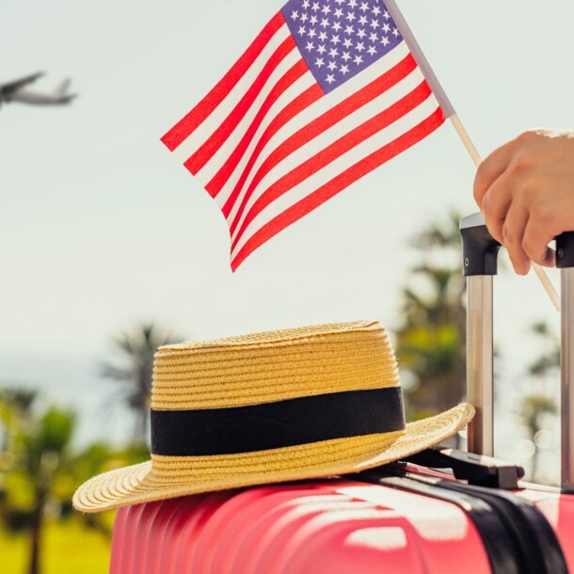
Input: how long the hat brim in real life
Tell me briefly.
Output: Best guess, 12.5 in.
Input: Give your best guess for how wide the metal handle post at [479, 329] is. Tell me briefly.
Output: 0.8 in wide.
Input: Need the straw hat's length. Tell me briefly.
Output: It's 12.4 in long.
Input: So how far is the metal handle post at [479, 329] from the white flagpole at [477, 163]? Tell me briefly.
Output: 8.6 in or so.
Input: I need to know which of the white flagpole at [477, 163] and the straw hat is farther from the camera. Tell me briefly.
Output: The farther one is the white flagpole.
